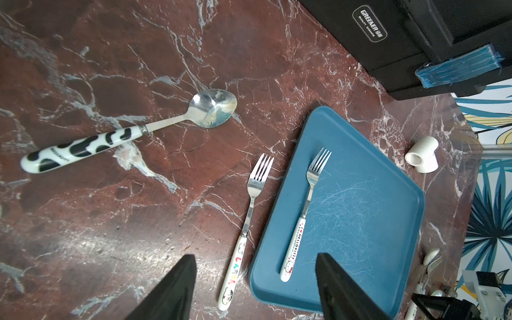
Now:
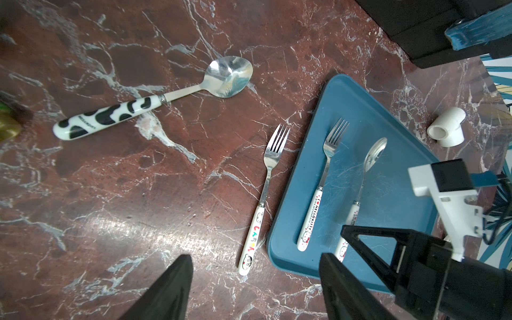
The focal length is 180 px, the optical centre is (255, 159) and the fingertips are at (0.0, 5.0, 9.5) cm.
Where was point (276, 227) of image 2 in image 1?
[259, 256]
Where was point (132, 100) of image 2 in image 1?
[111, 130]
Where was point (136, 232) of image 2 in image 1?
[107, 268]
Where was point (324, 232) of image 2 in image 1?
[307, 260]
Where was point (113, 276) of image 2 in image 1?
[78, 319]
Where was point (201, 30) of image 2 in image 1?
[187, 63]
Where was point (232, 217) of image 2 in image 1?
[213, 248]
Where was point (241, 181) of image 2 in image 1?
[223, 210]
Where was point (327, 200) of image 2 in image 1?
[311, 227]
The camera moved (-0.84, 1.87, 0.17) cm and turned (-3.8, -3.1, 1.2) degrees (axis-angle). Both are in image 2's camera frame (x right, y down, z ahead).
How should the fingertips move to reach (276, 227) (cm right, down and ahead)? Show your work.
Match in image 1: (259, 256)
Lens distortion: small
Without the rotation = (259, 256) rotated by (3.8, 3.1, -1.2) degrees = (270, 241)
Shift in y = 241 - 227 = 14 px
Pixels from centre = 241 - 159 = 82 px
Depth = (focal length × move down - pixels from centre × move ahead) / shift = (180 × 1.87 - 82 × 0.17) / 14 = (336.6 - 13.94) / 14 = 322.66 / 14 = 23.0 cm
Right of the camera ≈ 2.7 cm
Down from the camera ≈ 8.1 cm
From the fingertips = (right, down, depth) - fingertips = (2.7, 8.1, 23.0) - (0.0, 5.0, 9.5) = (2.7, 3.1, 13.5) cm
If I closed now, would that point be between the fingertips? no
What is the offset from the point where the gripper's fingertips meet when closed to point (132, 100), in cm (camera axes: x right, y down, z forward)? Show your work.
Match in image 1: (111, 130)
Lens distortion: small, but non-square pixels can throw off triangulation
Depth ≈ 17.0 cm
Right of the camera ≈ -11.7 cm
Down from the camera ≈ -5.3 cm
From the fingertips = (right, down, depth) - fingertips = (-11.7, -5.3, 17.0) - (0.0, 5.0, 9.5) = (-11.7, -10.3, 7.5) cm
If I closed now, would that point be between the fingertips? no
